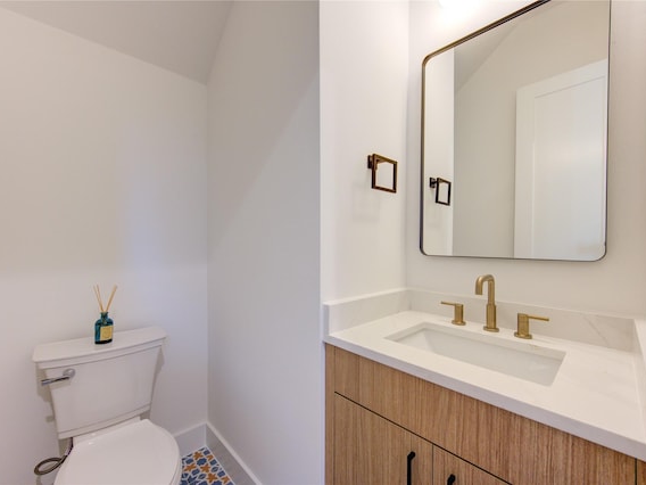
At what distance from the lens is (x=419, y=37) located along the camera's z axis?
54.7 inches

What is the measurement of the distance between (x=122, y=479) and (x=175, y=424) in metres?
0.72

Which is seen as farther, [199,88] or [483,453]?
[199,88]

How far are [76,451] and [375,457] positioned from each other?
1.10m

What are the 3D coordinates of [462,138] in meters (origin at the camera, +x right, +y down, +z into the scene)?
(0.60, -0.45, 1.28)

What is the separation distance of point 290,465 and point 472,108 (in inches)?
63.9

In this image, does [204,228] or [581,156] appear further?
[204,228]

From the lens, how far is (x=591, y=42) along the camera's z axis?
988 mm

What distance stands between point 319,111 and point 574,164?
2.89 feet

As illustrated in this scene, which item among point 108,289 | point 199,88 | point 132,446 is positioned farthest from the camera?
point 199,88

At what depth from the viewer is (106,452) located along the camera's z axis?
42.9 inches

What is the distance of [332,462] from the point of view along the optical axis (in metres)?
1.01

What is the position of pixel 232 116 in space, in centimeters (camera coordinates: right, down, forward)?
(-47, -64, 150)

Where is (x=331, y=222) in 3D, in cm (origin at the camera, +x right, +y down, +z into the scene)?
(3, -7, 106)

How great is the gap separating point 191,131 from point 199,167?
21cm

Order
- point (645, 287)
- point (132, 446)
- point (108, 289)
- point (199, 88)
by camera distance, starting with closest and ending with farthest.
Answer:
point (645, 287), point (132, 446), point (108, 289), point (199, 88)

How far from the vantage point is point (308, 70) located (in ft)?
3.43

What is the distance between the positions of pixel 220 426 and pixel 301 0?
6.68 ft

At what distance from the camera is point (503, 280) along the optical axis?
116 centimetres

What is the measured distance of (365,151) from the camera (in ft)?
3.90

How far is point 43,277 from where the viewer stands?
126 cm

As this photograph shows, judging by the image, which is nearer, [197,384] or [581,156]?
[581,156]

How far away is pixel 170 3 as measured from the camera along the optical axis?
1.40m
